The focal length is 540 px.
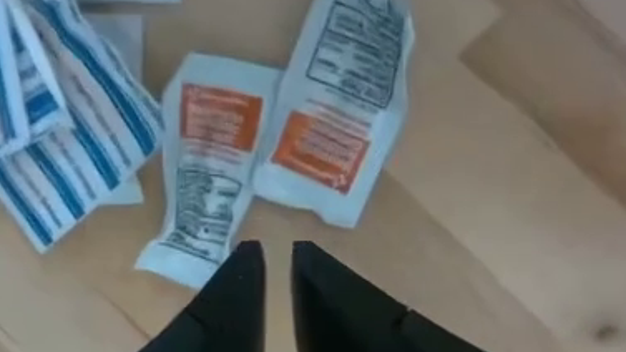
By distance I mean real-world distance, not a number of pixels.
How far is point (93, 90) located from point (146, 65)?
0.60 inches

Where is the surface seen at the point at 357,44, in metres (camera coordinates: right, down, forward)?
(0.010, -0.031, 0.128)

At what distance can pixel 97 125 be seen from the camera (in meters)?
0.13

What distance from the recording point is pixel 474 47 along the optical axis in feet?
0.42

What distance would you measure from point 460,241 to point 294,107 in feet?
0.17

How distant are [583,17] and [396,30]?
0.04 meters

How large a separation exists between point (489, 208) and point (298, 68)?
0.06 meters

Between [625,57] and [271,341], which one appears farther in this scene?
[271,341]

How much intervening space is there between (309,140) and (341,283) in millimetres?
57

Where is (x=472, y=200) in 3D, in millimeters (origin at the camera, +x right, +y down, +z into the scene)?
(38, 6, 137)

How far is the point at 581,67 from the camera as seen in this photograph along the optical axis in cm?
12.6

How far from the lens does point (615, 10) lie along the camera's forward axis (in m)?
0.12

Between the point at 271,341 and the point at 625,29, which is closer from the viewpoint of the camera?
the point at 625,29

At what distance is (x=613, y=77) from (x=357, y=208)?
0.06 metres

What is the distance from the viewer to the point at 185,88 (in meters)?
0.14

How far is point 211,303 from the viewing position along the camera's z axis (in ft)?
0.25

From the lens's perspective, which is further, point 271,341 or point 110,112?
point 271,341

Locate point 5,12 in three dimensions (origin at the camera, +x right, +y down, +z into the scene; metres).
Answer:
(-0.079, -0.043, 0.130)

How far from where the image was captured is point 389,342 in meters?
0.07

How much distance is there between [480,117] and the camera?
0.13 m

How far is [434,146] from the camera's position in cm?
13.5
